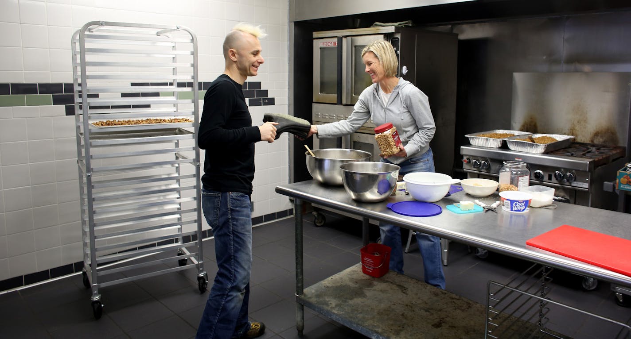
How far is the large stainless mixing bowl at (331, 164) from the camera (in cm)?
271.5
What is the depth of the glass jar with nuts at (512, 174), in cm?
247.3
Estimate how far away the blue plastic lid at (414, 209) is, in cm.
226.4
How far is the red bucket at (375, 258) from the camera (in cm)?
312.3
